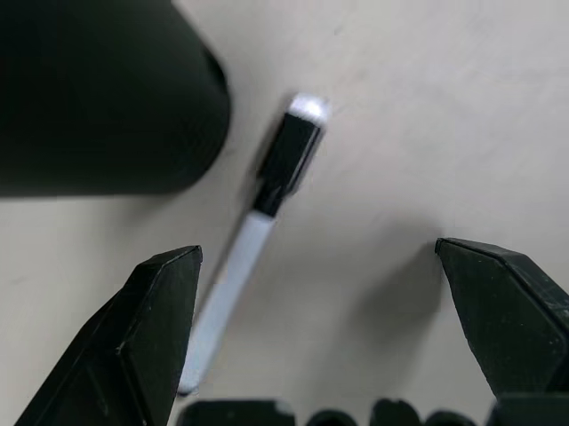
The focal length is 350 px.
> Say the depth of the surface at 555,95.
101mm
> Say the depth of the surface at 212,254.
124mm
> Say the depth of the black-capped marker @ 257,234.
120mm
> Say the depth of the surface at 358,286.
113mm
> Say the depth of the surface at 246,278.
121mm
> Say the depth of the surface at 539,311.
63mm
